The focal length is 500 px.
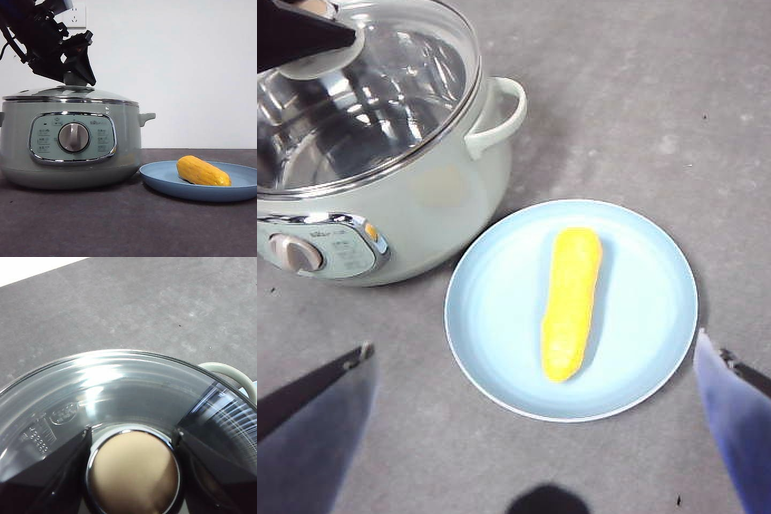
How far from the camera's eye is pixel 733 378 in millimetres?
110

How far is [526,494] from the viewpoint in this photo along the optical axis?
13.45 inches

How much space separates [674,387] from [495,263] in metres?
0.179

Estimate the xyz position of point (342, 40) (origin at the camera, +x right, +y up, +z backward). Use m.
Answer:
(-0.125, 0.158, -0.376)

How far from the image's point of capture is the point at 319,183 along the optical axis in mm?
479

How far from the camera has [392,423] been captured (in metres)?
0.387

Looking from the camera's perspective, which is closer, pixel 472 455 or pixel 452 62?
pixel 472 455

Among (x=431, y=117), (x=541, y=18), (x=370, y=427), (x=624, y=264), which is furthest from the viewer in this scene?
(x=541, y=18)

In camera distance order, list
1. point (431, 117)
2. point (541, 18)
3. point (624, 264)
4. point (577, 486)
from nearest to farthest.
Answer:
1. point (577, 486)
2. point (624, 264)
3. point (431, 117)
4. point (541, 18)

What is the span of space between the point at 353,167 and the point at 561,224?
8.57 inches

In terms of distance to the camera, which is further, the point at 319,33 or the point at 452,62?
the point at 452,62

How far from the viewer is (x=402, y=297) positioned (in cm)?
45.0

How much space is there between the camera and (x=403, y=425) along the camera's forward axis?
384mm

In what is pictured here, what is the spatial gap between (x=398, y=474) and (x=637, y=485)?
16.8 centimetres

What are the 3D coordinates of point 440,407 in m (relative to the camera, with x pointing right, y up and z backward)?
(-0.056, -0.115, -0.387)

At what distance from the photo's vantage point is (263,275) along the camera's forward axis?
19.38 inches

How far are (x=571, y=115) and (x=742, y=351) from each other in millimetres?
307

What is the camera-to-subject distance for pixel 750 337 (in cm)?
37.5

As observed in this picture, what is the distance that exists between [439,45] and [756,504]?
435 mm

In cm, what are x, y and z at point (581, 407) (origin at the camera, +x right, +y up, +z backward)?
(4.9, -10.9, -36.0)

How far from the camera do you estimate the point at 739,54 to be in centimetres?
55.5

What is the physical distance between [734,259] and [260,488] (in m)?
0.401
